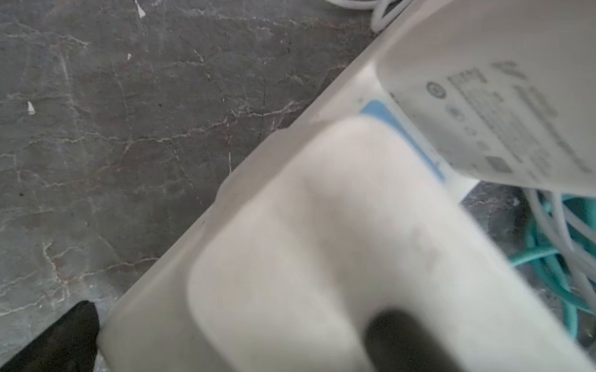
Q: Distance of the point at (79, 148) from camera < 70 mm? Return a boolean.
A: False
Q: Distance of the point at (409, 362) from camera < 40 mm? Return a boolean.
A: False
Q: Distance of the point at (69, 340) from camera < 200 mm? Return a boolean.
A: True
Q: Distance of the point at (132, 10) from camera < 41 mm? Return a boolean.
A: False
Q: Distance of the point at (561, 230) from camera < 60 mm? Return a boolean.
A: False
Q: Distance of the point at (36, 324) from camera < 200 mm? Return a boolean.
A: True
